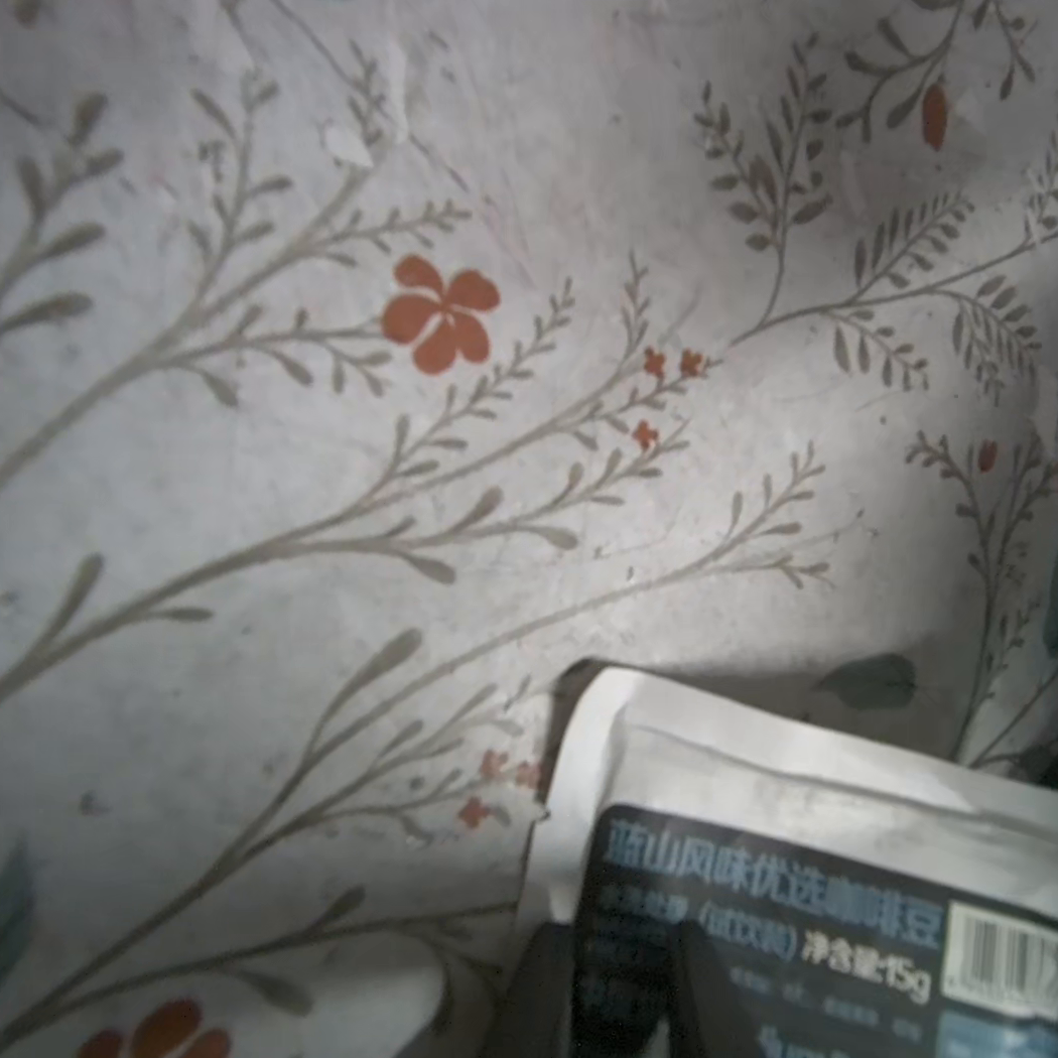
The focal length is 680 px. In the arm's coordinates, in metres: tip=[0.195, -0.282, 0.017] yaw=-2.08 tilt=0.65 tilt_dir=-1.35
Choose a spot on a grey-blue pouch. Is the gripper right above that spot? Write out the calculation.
Grey-blue pouch: at (851, 908)
Spot straight below the gripper: (613, 952)
Offset right in the image ≈ 0.027 m
Offset up in the image ≈ 0.007 m
Image right, in the arm's axes = (cos(yaw), sin(yaw)) = (cos(-2.08), sin(-2.08)) = (-0.487, -0.873)
Image up, in the arm's axes = (-sin(yaw), cos(yaw)) = (0.873, -0.487)
Move = offset right * image right + offset up * image up = 0.027 * (-0.487, -0.873) + 0.007 * (0.873, -0.487) = (-0.007, -0.027) m
Target = tip + move = (0.195, -0.282) + (-0.007, -0.027) = (0.188, -0.309) m
Distance to move = sqrt((-0.007)^2 + (-0.027)^2) = 0.028 m
Lined up (within 0.02 m)? 0.028 >= 0.02, so no
